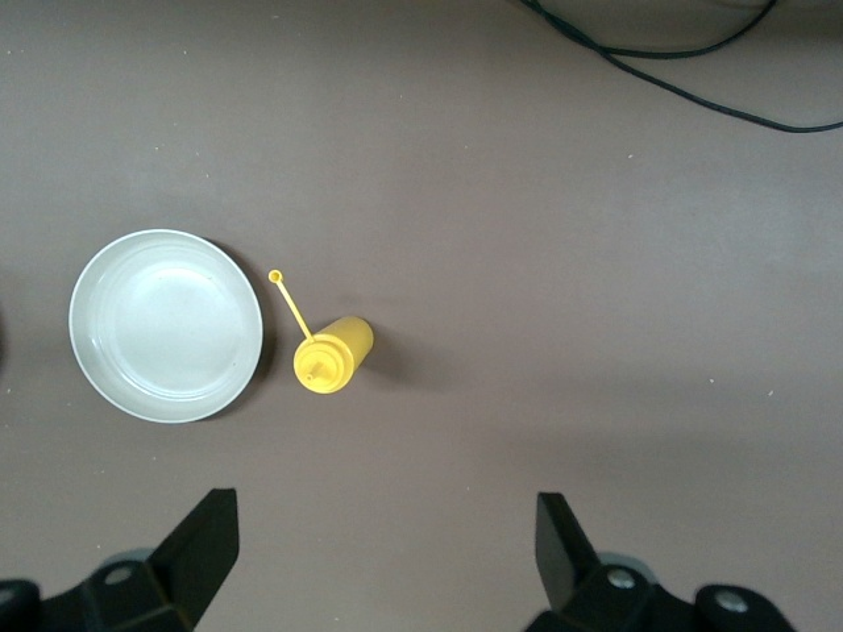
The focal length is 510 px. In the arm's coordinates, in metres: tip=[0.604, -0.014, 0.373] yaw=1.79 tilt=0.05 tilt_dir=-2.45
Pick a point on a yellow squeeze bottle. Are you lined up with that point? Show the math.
Yellow squeeze bottle: pixel (329, 354)
Going straight down, the gripper lands at: (419, 349)
Offset right in the image ≈ -0.066 m
Offset up in the image ≈ 0.015 m
Image right, in the arm's axes = (cos(yaw), sin(yaw)) = (cos(1.79), sin(1.79)) = (-0.217, 0.976)
Image up, in the arm's axes = (-sin(yaw), cos(yaw)) = (-0.976, -0.217)
Move = offset right × image right + offset up × image up = -0.066 × (-0.217, 0.976) + 0.015 × (-0.976, -0.217) = (0.000, -0.068) m
Goal = tip + move = (0.604, -0.014) + (0.000, -0.068) = (0.604, -0.082) m
Distance to move = √(0.000² + (-0.068)²) = 0.068 m
Lined up (within 0.02 m)? 0.068 ≥ 0.02, so no
